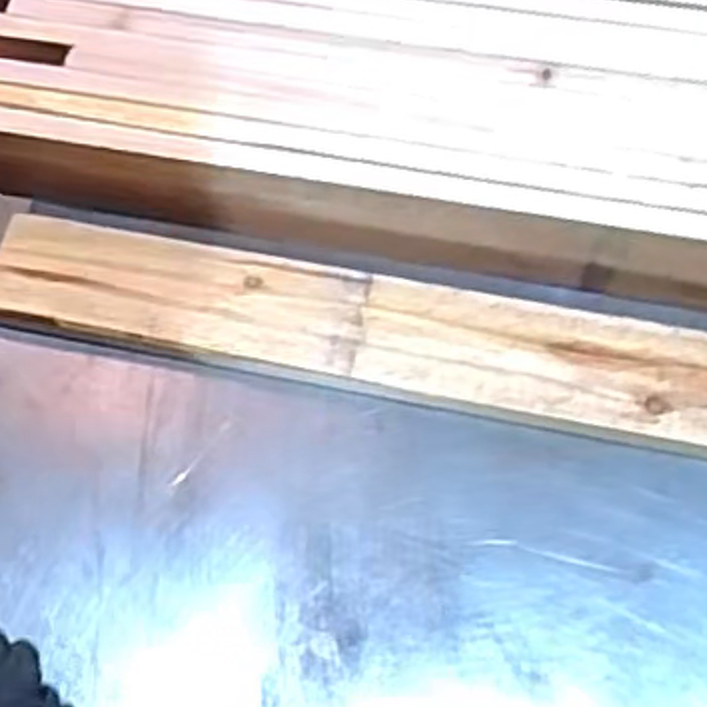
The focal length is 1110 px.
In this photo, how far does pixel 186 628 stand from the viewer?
0.49m

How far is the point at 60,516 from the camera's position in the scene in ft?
1.69

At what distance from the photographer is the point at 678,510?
0.53m

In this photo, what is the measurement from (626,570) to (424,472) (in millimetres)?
98

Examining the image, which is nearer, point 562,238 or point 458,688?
point 458,688

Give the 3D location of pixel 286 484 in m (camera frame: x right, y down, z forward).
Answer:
(-0.032, 0.061, 0.518)

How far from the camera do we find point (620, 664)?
0.49 m

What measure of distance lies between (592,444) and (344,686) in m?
0.16

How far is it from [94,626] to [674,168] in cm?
34.0

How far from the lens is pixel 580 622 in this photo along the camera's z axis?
0.50 meters

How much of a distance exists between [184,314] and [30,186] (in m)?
0.12

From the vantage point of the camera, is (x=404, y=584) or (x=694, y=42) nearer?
(x=404, y=584)

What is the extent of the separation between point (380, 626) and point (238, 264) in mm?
190

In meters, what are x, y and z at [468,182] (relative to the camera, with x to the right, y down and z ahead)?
(0.053, -0.080, 0.531)

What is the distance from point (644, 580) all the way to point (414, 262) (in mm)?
188

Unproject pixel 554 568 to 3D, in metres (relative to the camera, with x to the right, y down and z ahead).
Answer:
(0.088, 0.096, 0.509)

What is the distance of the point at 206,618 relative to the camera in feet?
1.61

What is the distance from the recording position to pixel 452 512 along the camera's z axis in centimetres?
51.5

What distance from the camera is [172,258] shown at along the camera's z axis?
22.12 inches

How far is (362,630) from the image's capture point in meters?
0.49
